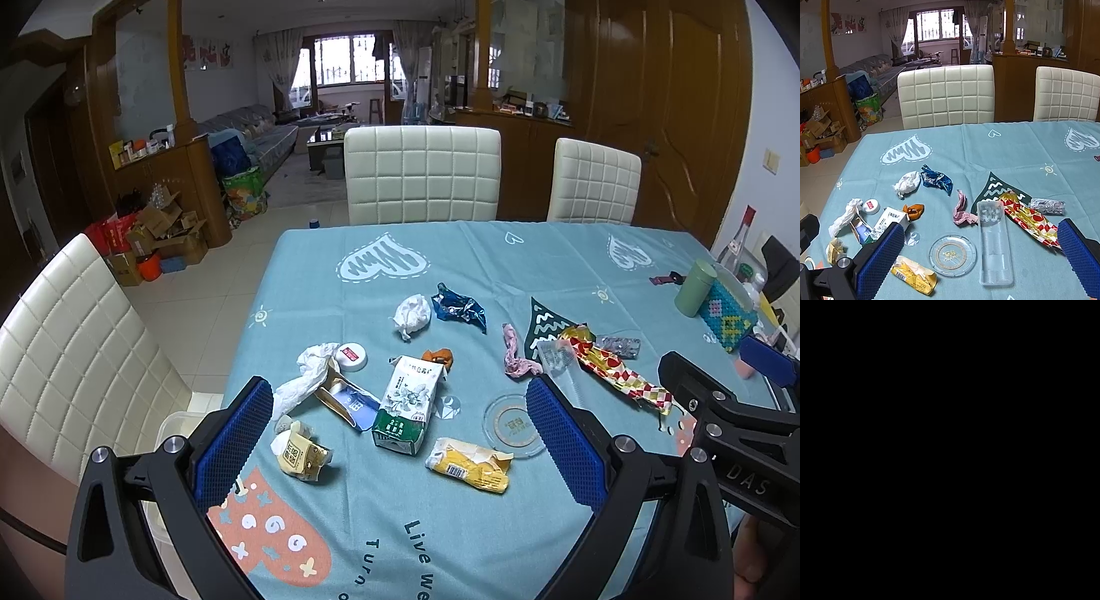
quick q: the surface at 1020,187 farther from cam than the surface at 1078,55? no
Between the surface at 1080,212 and the yellow wrapper at pixel 914,275, which is at greater depth? the surface at 1080,212
How far back from the lens is the surface at 828,113, in centimetres? around 204.3 cm
What is the range offset of the surface at 1045,74 behind the surface at 897,194, in centimetres? around 27.8 cm
Along the viewing direction, how far away is the surface at 1041,14, in centimetres? around 171.0 cm
Measure the straight-line distance from the yellow wrapper at pixel 914,275 to the surface at 1045,74. Answer in centimetres. around 85.9 cm
Could you work out the distance between the surface at 897,194 and the surface at 1041,14, in centimetres? around 250.2 cm
